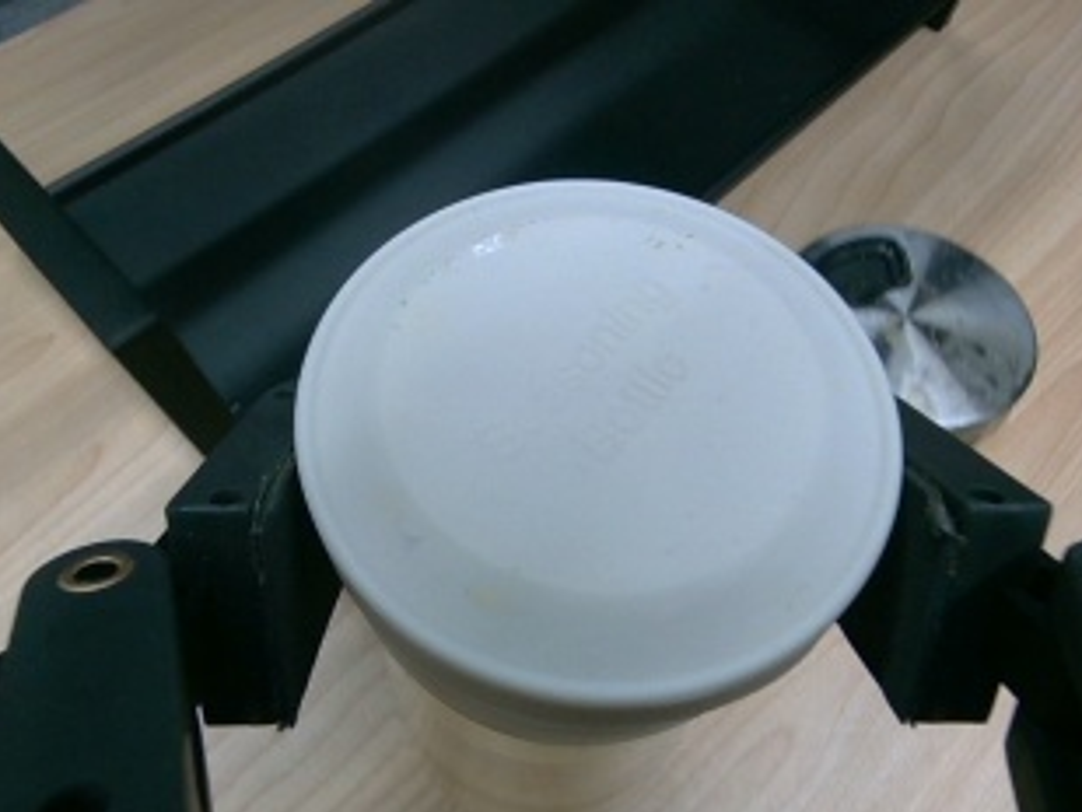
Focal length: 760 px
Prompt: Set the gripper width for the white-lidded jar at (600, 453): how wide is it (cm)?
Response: Approximately 6.3 centimeters.

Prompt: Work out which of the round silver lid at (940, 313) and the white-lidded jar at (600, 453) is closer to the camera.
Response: The white-lidded jar.

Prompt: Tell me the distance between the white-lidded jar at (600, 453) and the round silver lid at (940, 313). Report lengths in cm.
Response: Approximately 13.2 centimeters.

